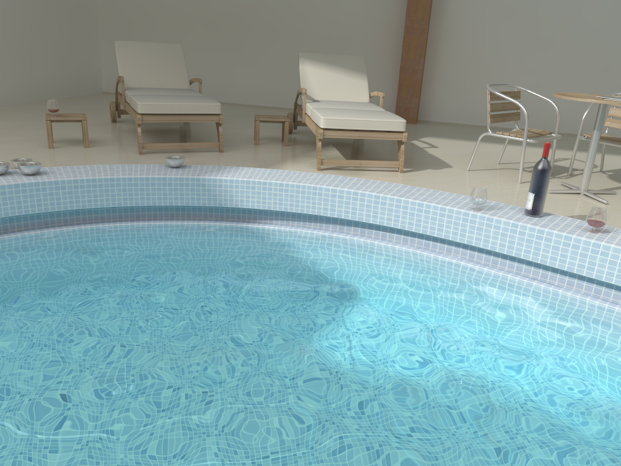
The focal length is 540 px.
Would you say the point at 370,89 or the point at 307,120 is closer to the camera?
the point at 307,120

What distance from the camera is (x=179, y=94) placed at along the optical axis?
201 inches

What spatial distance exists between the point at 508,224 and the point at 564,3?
4987 mm

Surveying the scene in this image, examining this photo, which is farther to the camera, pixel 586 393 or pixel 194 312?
pixel 194 312

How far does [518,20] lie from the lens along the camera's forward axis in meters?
6.88

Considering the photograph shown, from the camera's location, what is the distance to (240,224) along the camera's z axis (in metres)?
3.76

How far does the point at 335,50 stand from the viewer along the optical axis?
753 cm

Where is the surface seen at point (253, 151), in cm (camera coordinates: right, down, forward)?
(-52, -74, 490)

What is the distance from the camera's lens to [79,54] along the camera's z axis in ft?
26.0

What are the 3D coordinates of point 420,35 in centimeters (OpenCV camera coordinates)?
(142, -254, 693)

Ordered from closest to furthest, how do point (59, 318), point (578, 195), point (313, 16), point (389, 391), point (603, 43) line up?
point (389, 391), point (59, 318), point (578, 195), point (603, 43), point (313, 16)

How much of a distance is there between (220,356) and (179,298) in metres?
0.57

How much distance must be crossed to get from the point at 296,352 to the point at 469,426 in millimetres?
749

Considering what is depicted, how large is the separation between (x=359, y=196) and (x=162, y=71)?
3206 millimetres

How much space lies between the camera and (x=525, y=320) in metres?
2.67

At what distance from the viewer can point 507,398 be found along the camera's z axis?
2.06 metres

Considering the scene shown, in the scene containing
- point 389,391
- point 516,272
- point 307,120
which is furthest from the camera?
point 307,120

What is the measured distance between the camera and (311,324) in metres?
2.51

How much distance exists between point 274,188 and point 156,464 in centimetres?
225

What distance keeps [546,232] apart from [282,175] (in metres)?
1.76

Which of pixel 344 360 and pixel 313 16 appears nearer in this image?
pixel 344 360

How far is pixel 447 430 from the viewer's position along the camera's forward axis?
73.5 inches

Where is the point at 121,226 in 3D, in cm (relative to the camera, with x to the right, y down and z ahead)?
(-127, -5, 361)
